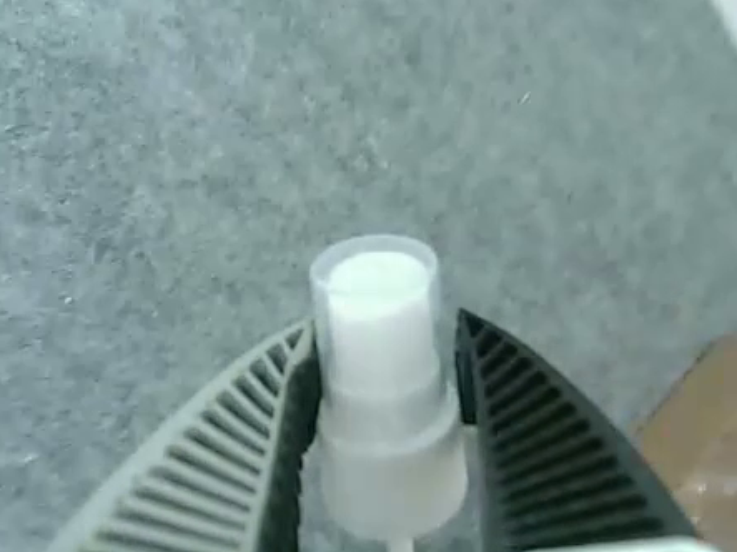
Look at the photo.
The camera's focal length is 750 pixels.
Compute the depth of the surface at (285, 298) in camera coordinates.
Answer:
25.0 cm.
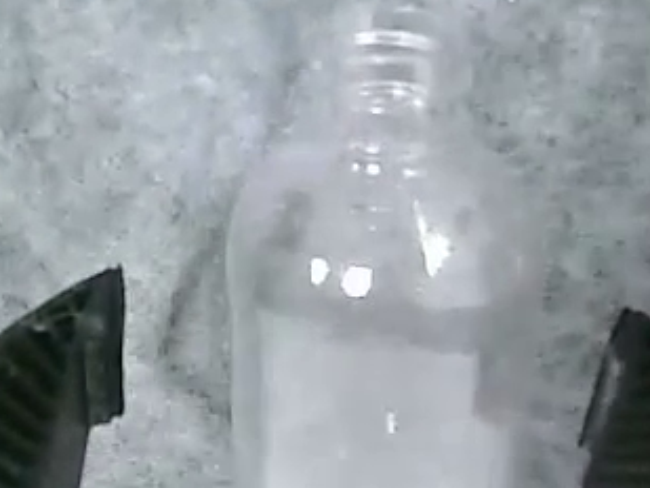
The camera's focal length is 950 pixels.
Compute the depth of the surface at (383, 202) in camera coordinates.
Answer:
14.8 cm.
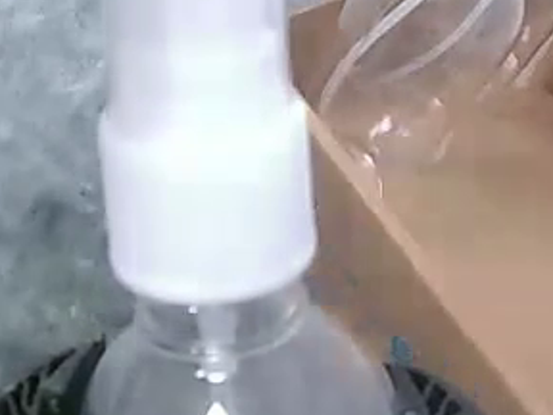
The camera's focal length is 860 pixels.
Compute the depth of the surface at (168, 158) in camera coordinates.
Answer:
9.5 cm.
